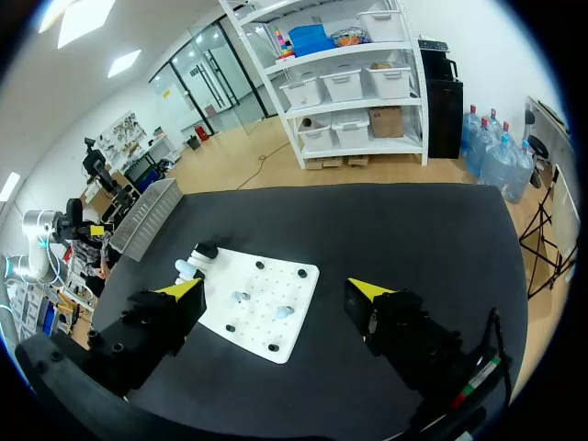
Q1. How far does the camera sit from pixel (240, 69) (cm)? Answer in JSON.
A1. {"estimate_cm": 269.5}

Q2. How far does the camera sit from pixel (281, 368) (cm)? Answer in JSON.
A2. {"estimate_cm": 20.3}

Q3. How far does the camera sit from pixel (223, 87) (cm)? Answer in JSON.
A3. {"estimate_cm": 254.3}

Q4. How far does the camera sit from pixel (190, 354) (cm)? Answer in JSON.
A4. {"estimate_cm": 25.4}

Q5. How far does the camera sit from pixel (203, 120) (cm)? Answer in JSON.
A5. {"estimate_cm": 380.1}

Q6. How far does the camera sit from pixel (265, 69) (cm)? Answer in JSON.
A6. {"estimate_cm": 116.5}

